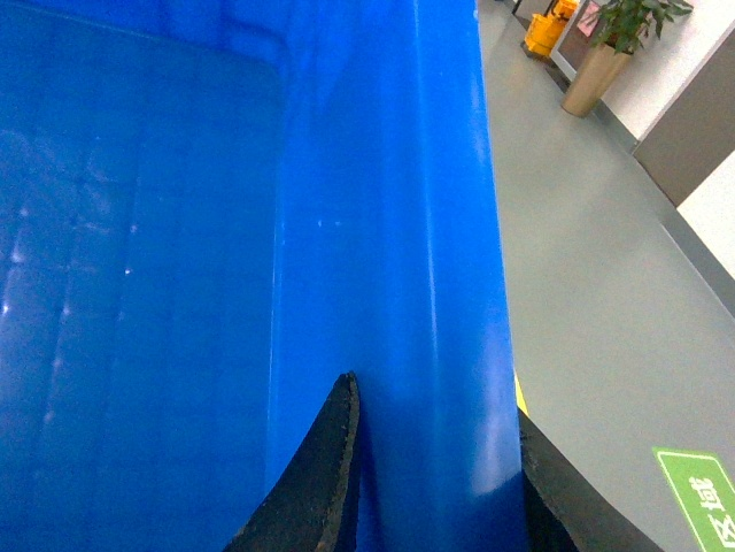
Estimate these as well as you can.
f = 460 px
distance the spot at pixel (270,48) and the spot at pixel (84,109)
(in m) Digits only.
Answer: 0.094
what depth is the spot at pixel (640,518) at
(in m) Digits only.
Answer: 1.131
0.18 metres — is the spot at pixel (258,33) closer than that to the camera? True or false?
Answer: false
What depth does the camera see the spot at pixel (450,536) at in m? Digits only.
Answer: 0.069
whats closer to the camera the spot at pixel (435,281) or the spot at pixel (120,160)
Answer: spot at pixel (435,281)
